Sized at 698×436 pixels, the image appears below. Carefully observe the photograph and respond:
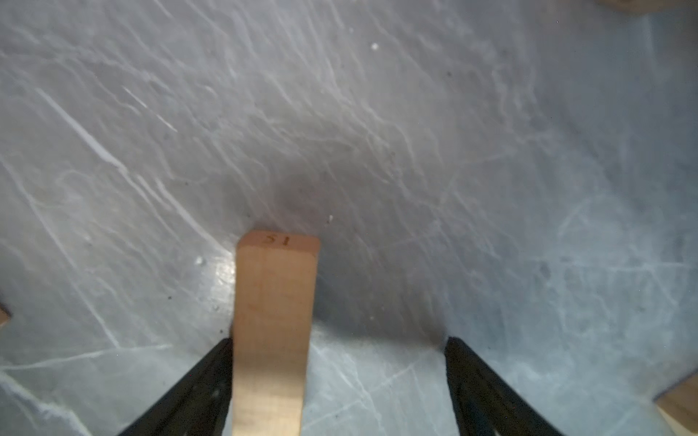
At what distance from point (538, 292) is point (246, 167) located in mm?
118

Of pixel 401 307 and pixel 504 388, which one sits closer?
pixel 504 388

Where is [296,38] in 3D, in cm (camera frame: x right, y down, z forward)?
(-1.3, -4.9, 7.4)

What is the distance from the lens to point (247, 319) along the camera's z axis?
7.8 centimetres

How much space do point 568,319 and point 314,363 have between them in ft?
0.340

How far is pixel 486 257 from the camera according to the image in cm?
9.1

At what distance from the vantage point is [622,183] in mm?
86

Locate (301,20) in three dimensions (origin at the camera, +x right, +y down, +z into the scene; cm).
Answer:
(-1.2, -5.3, 7.3)

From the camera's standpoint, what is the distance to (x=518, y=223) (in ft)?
0.290

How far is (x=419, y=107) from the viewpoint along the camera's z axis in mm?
79

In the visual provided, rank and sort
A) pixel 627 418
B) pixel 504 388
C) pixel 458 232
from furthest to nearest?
pixel 627 418 > pixel 458 232 > pixel 504 388

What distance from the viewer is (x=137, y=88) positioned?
2.98 inches

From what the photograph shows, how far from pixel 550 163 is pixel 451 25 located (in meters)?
0.054

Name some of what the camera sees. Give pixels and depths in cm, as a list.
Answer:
- short bar [272,331]: 8.0 cm

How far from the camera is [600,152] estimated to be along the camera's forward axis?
0.084m

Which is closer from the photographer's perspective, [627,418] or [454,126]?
[454,126]

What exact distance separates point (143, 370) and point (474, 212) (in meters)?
0.141

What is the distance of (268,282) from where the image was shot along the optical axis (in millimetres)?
76
